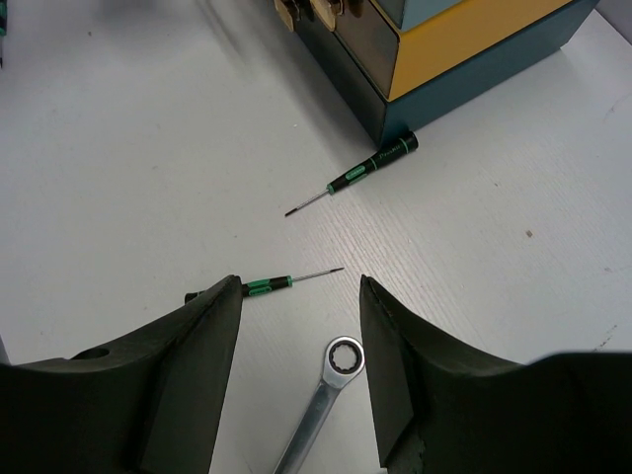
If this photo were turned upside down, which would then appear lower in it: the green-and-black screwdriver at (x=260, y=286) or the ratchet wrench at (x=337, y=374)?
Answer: The green-and-black screwdriver.
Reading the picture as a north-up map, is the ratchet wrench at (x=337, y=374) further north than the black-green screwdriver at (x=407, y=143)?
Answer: No.
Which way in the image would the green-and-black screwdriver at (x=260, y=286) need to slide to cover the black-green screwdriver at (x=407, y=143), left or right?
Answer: Right.
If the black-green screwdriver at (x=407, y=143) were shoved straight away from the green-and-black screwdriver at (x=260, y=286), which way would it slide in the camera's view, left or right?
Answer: Right.
